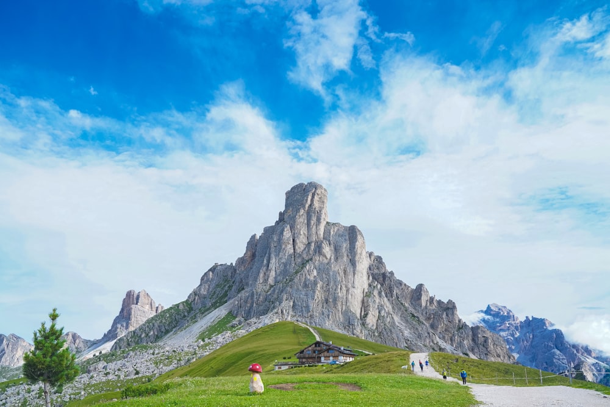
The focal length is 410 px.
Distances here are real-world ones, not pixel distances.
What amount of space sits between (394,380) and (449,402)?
16916 millimetres

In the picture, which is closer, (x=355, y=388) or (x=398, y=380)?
(x=355, y=388)

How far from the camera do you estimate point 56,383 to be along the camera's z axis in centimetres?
5047

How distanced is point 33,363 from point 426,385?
46053mm

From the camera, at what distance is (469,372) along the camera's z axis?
251ft

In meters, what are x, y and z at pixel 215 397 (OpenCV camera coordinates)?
(-6.79, 14.74, 30.95)

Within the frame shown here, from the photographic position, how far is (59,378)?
164ft

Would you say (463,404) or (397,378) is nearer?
(463,404)

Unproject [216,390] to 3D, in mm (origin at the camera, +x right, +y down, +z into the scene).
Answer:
(-8012, 16849, 36781)

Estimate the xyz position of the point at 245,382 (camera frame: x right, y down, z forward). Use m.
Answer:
(-6.52, 19.67, 44.69)

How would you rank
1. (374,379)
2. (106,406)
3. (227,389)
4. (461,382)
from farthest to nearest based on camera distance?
(461,382)
(374,379)
(227,389)
(106,406)

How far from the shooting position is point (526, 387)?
161 feet

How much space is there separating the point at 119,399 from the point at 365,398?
71.8ft

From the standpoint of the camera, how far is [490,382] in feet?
215

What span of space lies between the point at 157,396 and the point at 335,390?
15.7 m

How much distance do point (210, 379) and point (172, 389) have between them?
1283 cm

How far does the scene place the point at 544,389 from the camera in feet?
146

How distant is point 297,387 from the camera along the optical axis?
1581 inches

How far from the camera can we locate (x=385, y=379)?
48.7m

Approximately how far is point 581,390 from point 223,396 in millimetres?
34899

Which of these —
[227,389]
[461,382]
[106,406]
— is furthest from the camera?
[461,382]

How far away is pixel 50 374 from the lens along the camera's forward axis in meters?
49.6
